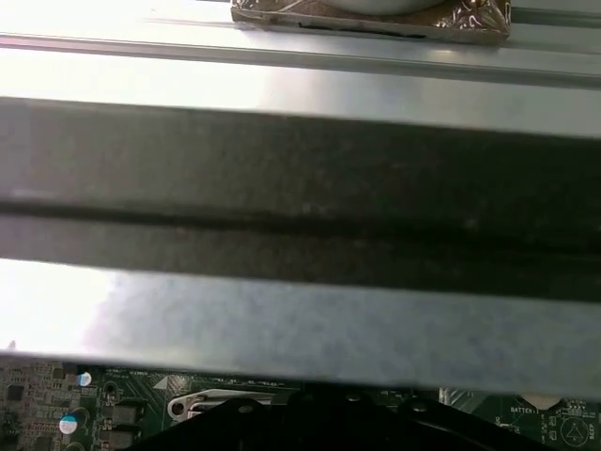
Measure how much further back the spot at pixel (110, 26) is relative to the spot at pixel (53, 389). Roughly is fine.
Roughly 5 cm.
the spot at pixel (203, 73) further than 50 cm from cam
Return a boolean.
False
please estimate depth for the spot at pixel (331, 80)
Roughly is fine.
Roughly 22 cm.
Measure the straight-line distance from the spot at pixel (133, 27) to the spot at pixel (203, 73). Roughly is fine.
Roughly 5 cm.
How much distance lies between the spot at pixel (331, 80) and the spot at pixel (53, 389), point to point? Roughly is fine.
Roughly 21 cm.
Is the spot at pixel (133, 27) more than 30 cm from where the picture was taken? Return a boolean.
False
Say the depth of the spot at pixel (130, 35). Roughly is fine.
Roughly 22 cm.
